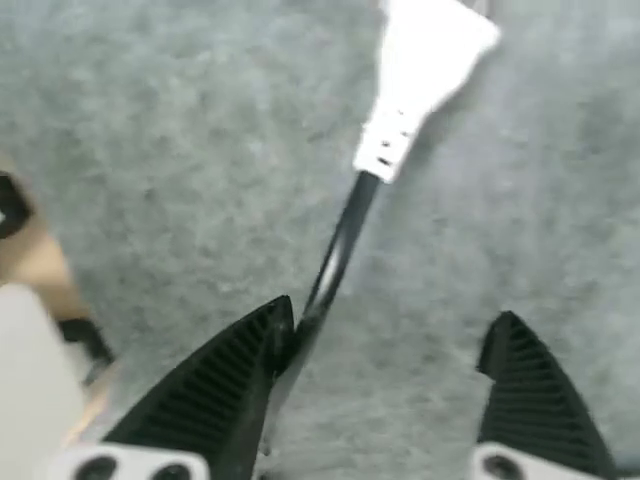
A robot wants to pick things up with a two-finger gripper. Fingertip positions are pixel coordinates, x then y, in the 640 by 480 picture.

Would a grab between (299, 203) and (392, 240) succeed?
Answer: Yes

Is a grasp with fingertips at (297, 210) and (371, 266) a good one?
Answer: Yes

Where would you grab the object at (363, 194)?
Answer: [[300, 170], [417, 219]]

